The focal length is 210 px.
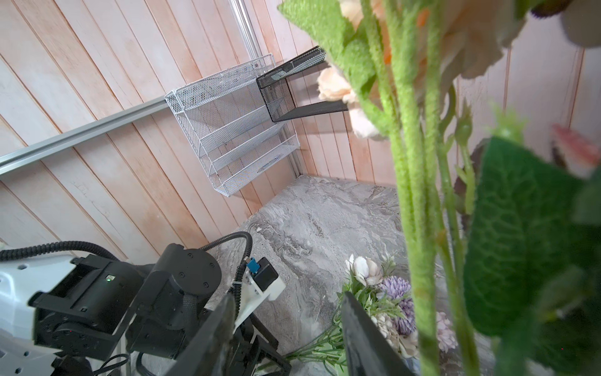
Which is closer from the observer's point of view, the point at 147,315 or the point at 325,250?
the point at 147,315

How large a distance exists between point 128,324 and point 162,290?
0.196 ft

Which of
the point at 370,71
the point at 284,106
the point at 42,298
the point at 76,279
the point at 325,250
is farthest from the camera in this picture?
the point at 284,106

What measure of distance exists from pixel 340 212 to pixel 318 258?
15.7 centimetres

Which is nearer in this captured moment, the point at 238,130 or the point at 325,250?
the point at 325,250

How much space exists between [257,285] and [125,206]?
58.9 cm

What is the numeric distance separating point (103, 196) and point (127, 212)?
7.0 centimetres

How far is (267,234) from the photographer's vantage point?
25.01 inches

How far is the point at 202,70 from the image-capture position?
680mm

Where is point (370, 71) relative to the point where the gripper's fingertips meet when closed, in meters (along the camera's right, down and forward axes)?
(0.032, -0.089, -0.019)

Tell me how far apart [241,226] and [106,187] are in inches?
15.41

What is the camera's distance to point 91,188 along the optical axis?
0.550 meters

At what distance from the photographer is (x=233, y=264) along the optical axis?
0.579 meters

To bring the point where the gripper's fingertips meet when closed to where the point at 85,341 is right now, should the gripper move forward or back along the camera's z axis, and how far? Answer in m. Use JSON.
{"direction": "forward", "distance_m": 0.105}

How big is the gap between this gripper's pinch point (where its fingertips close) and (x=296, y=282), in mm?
388

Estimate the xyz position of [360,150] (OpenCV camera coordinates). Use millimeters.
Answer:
(236, -100, 662)

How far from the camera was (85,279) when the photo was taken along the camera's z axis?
22.8 cm

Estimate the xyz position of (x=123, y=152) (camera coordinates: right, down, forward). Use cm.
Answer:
(-44.9, -8.3, 58.1)

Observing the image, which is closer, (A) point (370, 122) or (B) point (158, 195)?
(A) point (370, 122)

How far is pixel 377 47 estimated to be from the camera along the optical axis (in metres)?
0.073

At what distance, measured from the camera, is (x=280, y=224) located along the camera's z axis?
654 mm

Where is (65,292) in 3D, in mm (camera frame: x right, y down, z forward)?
(-224, 103, 213)

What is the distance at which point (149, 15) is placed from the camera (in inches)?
22.94

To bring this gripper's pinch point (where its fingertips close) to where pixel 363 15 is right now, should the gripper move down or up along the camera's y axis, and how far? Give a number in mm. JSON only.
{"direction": "up", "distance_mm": 108}

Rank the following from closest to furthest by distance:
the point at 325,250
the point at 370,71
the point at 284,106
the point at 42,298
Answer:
the point at 370,71
the point at 42,298
the point at 325,250
the point at 284,106

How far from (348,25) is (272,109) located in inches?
24.40

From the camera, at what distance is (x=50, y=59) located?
484mm
